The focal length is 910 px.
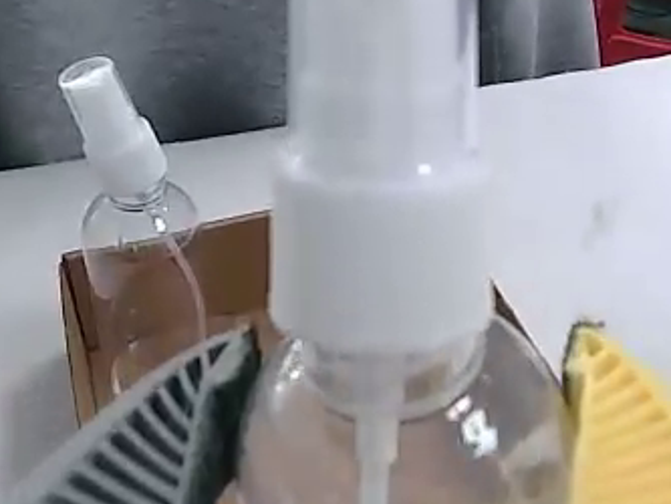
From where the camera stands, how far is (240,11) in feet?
1.500

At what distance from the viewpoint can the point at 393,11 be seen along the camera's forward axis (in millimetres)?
83

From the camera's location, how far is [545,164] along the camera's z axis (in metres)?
0.464

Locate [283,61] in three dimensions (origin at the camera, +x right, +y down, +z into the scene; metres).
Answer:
(-0.028, -0.103, 0.485)

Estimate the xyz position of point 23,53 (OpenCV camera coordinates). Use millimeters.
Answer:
(-151, -96, 438)

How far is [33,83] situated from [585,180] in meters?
0.280

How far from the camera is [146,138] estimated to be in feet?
0.939

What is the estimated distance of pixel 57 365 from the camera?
0.376 metres

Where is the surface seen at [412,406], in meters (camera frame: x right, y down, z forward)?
(0.008, 0.016, 0.099)

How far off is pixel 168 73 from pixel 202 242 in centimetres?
13.7

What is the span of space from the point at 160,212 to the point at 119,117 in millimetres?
44

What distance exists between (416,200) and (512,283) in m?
0.327

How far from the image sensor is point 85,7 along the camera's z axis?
1.406 ft

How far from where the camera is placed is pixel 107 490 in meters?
0.092

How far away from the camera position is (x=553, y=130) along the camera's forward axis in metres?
0.483

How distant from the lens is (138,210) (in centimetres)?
30.2
